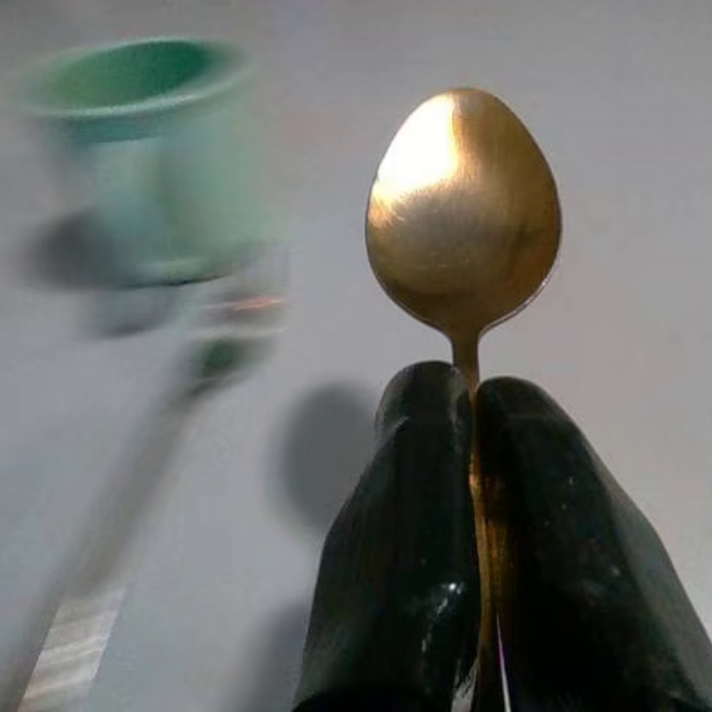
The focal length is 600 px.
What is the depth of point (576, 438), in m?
0.076
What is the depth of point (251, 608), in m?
0.158
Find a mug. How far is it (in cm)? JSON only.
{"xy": [146, 119], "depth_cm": 20.0}
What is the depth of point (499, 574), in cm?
7.2
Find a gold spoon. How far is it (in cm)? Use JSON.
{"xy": [462, 218], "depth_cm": 13.1}
